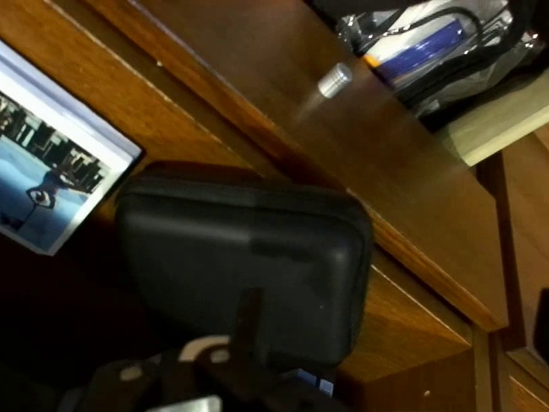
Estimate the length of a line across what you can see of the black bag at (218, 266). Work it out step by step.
Actual size ≈ 12.3 cm
Edge pixels: (124, 253), (366, 287)
Size in the image = sqrt((366 - 124)^2 + (287 - 253)^2) = 244 px
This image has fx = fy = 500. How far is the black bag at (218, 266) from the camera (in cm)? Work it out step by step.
Distance = focal length * actual size / size in the image = 500 * 12.3 / 244 = 25.2 cm
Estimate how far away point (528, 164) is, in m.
0.505
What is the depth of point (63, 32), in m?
0.216
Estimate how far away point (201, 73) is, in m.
0.230
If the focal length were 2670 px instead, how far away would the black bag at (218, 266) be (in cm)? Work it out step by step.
Distance = focal length * actual size / size in the image = 2670 * 12.3 / 244 = 134.6 cm
